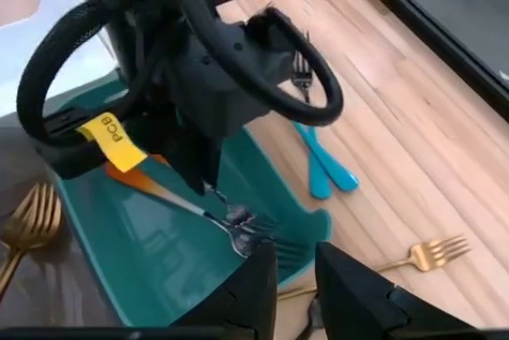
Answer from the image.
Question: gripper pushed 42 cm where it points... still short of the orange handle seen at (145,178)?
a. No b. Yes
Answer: a

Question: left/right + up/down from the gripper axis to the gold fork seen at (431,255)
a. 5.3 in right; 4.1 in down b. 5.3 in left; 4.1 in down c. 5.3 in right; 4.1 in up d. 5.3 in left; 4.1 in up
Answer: a

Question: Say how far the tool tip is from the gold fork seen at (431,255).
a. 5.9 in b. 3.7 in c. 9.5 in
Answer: c

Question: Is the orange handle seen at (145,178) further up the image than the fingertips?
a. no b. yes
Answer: b

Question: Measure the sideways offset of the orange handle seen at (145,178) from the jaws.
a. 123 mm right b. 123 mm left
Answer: b

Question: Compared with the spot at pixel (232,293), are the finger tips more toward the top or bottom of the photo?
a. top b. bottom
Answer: a

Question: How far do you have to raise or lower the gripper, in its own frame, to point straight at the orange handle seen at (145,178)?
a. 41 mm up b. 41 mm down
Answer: b

